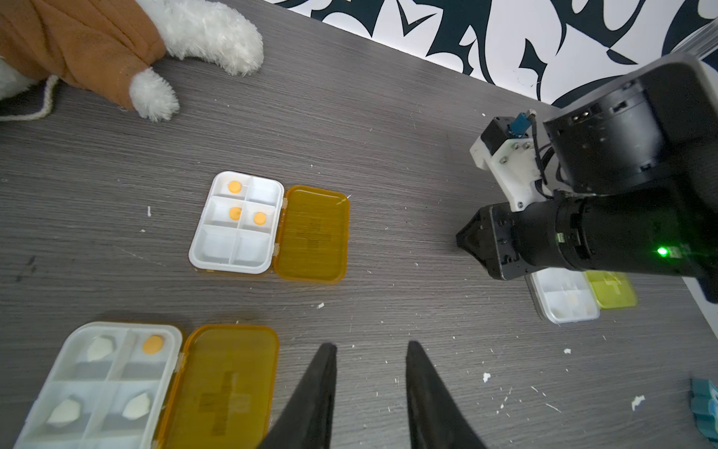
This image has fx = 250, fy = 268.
Could you work out how far sideways the hand has to go to line up with the flipped-out lid near (x=312, y=237)?
Answer: Left 0.055 m.
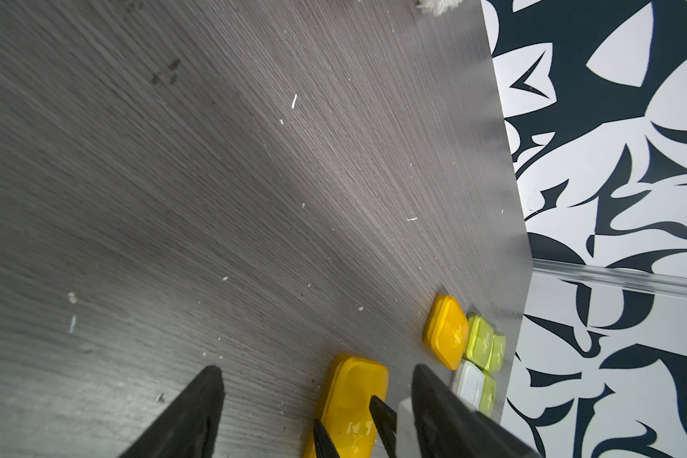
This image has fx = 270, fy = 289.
Could you work out how far sideways the hand has to go to line up with the lid near (x=445, y=333)?
Answer: Right 0.173 m.
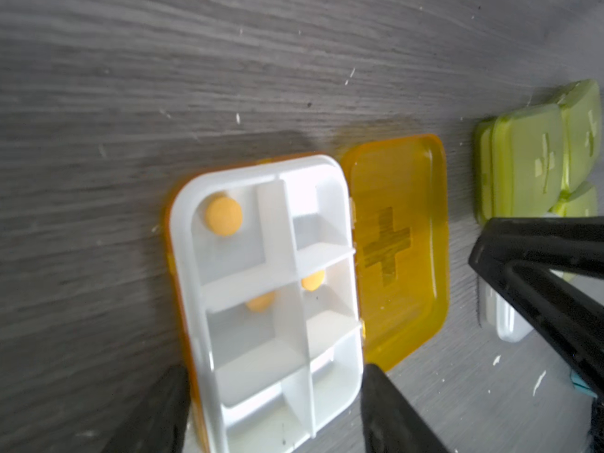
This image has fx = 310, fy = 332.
Could you work out how far sideways the hand has to go to line up with the lid near (x=396, y=171)?
Answer: Right 0.060 m.
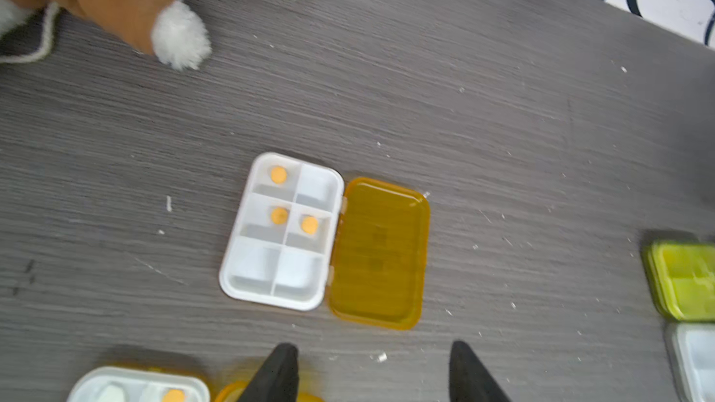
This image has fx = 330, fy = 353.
Could you work out how far sideways the hand has to go to line up with the flipped-out lid near (x=380, y=246)?
Answer: Right 0.013 m.
